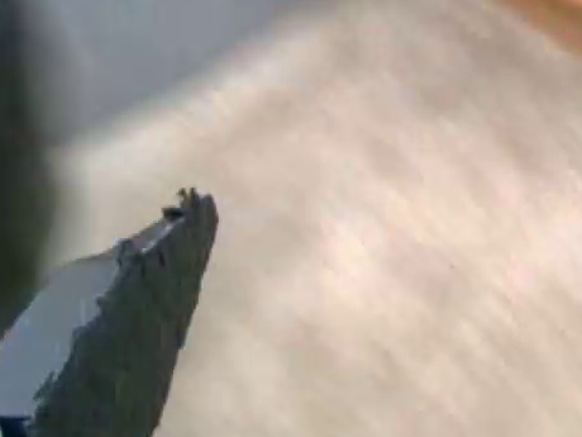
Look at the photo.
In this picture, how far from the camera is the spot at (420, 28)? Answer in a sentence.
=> I'd estimate 830 millimeters.
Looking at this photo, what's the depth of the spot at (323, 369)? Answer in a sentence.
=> That's 560 millimeters.
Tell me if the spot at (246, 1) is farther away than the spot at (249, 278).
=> Yes
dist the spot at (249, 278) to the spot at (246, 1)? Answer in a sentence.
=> I'd say 290 millimeters.
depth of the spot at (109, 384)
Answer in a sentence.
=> That's 94 millimeters.
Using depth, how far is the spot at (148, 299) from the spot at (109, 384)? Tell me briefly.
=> roughly 14 millimeters
